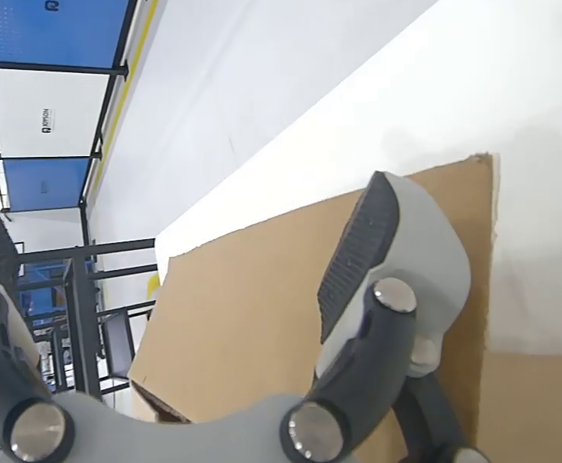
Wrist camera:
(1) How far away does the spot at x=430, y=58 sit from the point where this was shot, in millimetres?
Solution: 240 millimetres
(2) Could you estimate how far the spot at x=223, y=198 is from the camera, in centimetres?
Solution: 48.4 centimetres
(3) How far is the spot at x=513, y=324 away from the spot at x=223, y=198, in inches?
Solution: 12.9 inches
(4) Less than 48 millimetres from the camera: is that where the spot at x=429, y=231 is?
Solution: No
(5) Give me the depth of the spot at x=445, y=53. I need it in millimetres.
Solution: 232 millimetres
